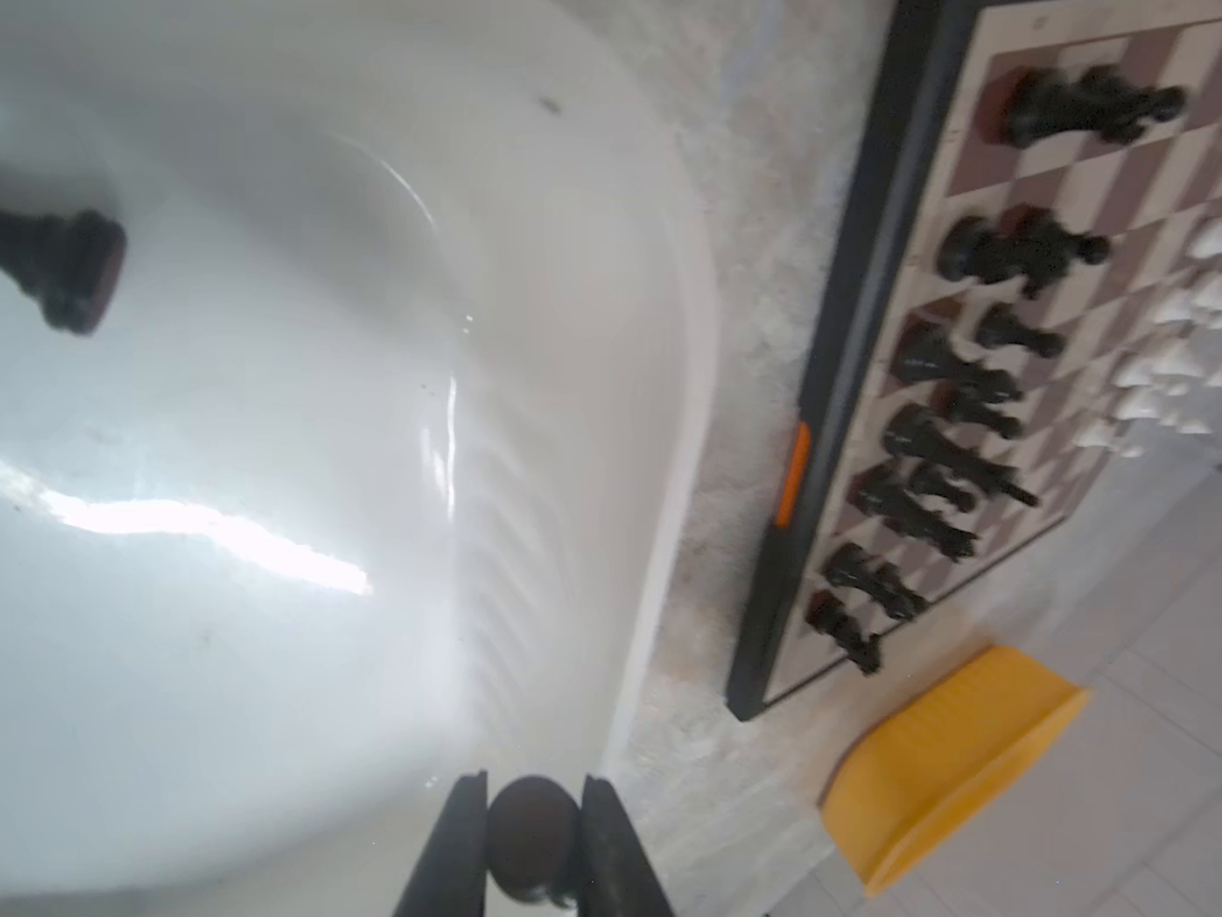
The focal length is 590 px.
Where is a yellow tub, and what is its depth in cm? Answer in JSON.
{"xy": [958, 744], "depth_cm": 46.5}
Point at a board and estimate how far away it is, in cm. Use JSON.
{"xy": [1204, 10], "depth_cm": 17.7}
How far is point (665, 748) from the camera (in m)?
0.315
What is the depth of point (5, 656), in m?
0.123
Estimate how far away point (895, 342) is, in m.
0.191
